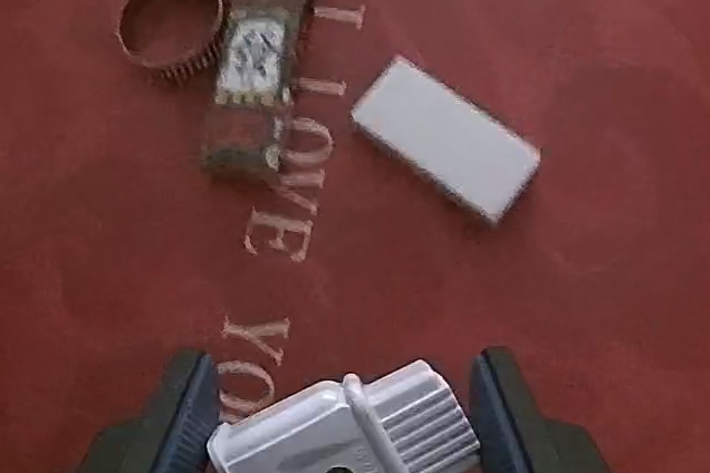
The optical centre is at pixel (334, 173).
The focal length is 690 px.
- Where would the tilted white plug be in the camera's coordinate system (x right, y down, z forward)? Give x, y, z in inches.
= [0.0, 1.8, 4.2]
